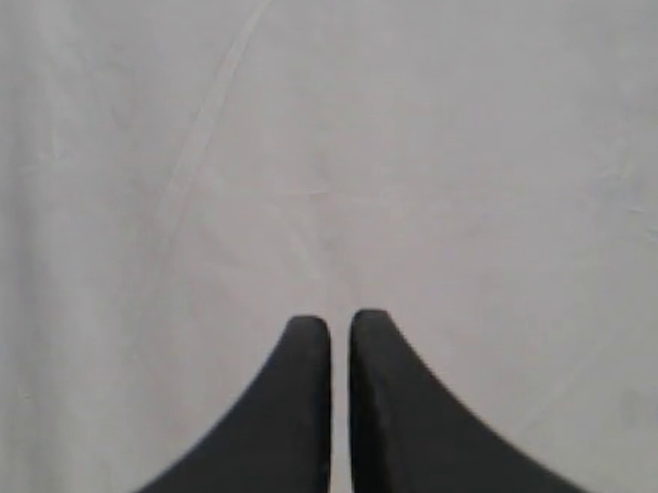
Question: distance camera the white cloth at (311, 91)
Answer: About 76.5 cm.

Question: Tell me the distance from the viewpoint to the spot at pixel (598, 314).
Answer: About 70.3 cm.

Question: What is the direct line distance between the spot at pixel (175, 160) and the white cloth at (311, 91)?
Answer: About 16.6 cm.

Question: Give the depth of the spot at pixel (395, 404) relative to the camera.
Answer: About 8.9 cm.

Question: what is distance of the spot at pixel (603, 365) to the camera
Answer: About 70.2 cm.

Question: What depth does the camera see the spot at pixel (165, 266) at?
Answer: About 78.8 cm.

